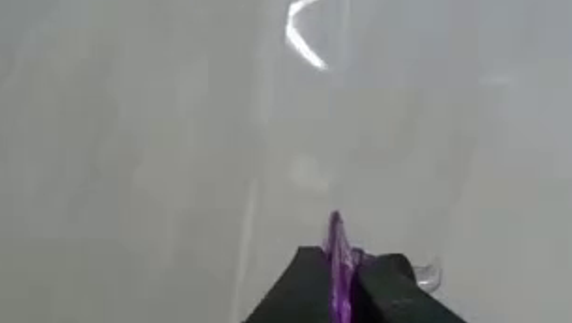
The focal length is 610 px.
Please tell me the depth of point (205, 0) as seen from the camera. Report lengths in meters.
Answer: Close to 0.178 m.
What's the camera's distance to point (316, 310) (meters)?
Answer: It's roughly 0.081 m from the lens.
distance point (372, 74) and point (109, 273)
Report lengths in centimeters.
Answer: I'd say 8.5 cm.
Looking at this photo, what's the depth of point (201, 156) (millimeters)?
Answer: The camera is 156 mm from point (201, 156).
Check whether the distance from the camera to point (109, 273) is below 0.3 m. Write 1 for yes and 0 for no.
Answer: 1
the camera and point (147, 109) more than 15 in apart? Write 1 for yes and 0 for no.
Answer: 0
